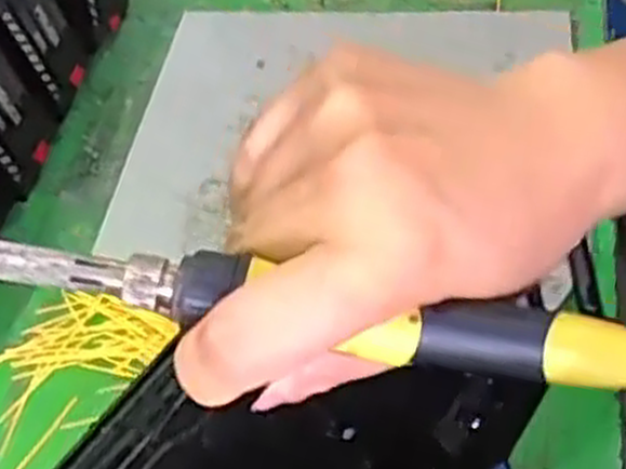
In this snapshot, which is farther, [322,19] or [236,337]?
[322,19]

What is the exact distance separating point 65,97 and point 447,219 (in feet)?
1.277

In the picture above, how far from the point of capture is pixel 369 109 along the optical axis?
0.682ft

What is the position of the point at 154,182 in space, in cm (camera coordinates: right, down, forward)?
(-8.7, -3.1, 50.7)

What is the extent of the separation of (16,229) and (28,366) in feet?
0.316

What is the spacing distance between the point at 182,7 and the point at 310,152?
426 millimetres

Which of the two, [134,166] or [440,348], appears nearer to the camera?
[440,348]

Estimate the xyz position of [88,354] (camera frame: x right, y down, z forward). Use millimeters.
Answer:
(-106, 57, 457)

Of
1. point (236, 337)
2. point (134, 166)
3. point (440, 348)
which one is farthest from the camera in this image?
point (134, 166)

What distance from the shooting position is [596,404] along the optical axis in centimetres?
39.0

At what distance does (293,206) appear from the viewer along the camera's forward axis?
0.211 m

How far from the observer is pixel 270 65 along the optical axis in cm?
54.3

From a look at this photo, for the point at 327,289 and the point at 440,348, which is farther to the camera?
the point at 440,348

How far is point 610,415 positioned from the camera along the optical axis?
0.388 meters

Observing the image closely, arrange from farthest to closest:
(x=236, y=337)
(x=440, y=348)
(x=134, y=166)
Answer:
1. (x=134, y=166)
2. (x=440, y=348)
3. (x=236, y=337)

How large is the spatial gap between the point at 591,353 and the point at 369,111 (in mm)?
83

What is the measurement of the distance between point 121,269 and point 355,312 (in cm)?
5.8

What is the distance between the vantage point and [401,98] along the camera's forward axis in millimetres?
216

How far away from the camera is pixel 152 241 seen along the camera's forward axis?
488 mm

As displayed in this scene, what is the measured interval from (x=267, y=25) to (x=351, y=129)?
1.258 ft

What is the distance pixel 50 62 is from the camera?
0.516 metres

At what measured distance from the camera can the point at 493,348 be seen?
0.703 feet

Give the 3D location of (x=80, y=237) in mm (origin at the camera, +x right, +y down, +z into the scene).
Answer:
(-123, -1, 502)
